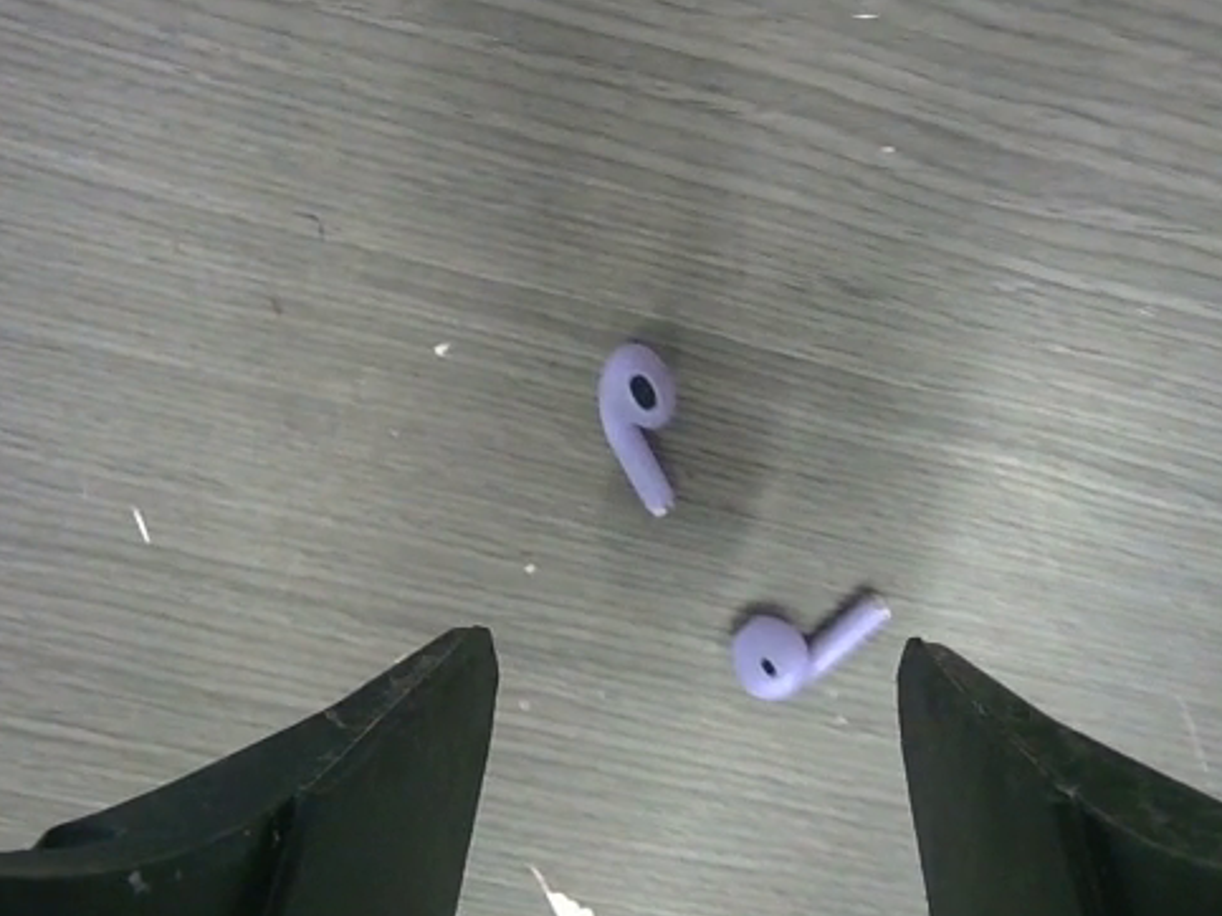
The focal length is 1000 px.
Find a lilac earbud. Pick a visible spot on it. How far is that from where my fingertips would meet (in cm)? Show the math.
Where the fingertips would meet: pixel (691, 655), depth ≈ 14.9 cm
Lilac earbud: pixel (636, 380), depth ≈ 17.5 cm
Ahead = object depth - fingertip depth = 17.5 - 14.9 = 2.6 cm
Right of the fingertips ≈ -1.0 cm
Down from the fingertips ≈ -4.5 cm
Total distance = √(ahead² + right² + down²) = √(2.6² + (-1.0)² + (-4.5)²) = 5.3 cm
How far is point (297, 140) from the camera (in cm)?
17.0
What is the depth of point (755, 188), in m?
0.18
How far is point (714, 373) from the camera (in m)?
0.19
